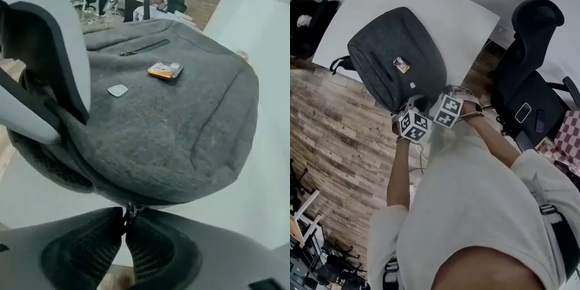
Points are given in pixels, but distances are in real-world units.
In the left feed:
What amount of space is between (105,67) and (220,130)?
169mm

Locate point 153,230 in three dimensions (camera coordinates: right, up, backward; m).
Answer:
(0.006, -0.050, -0.069)

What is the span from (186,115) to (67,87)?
0.423ft

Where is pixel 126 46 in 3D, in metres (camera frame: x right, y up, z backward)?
(-0.030, 0.182, -0.206)

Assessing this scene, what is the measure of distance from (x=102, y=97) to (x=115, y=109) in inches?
0.91

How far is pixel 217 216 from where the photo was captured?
15.3cm

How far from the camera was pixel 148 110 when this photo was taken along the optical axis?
145 mm

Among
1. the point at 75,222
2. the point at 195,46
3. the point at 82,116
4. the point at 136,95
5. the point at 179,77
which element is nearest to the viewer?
the point at 75,222

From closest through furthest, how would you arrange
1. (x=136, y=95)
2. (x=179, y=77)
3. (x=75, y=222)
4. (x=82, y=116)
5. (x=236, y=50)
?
(x=75, y=222) → (x=82, y=116) → (x=136, y=95) → (x=179, y=77) → (x=236, y=50)

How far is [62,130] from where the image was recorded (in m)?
0.075

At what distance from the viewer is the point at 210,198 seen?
165 millimetres

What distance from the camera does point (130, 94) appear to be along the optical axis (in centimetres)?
15.0

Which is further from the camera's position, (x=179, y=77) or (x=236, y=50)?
(x=236, y=50)

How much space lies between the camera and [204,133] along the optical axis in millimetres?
146

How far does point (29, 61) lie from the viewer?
0.067 metres

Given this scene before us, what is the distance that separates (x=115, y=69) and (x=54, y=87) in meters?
0.114

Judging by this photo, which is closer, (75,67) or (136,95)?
(75,67)

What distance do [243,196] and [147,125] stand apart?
19.1cm

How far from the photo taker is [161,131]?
0.136 meters

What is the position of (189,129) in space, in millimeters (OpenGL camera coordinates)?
(51, 18, -148)

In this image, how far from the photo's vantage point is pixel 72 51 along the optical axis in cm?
6.5

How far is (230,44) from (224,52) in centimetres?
79.5

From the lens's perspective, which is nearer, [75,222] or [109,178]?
[75,222]
